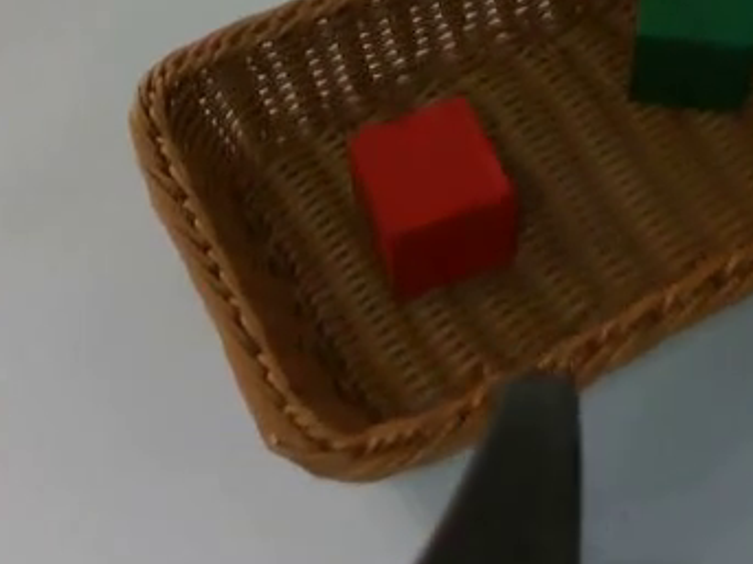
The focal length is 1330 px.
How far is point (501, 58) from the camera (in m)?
0.585
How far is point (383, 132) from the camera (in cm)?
50.2
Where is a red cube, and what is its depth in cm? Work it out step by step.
Pixel: (435, 189)
Edges: (408, 116), (465, 277)
Size in the image = √((465 - 408)² + (277 - 116)²) = 171 px
Real size ≈ 6.7 cm
Distance from the camera = focal length · real size / size in the image = 1330 · 6.7 / 171 = 52.1 cm
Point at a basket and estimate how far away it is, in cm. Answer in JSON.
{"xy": [664, 216], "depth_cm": 54.0}
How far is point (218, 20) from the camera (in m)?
0.612
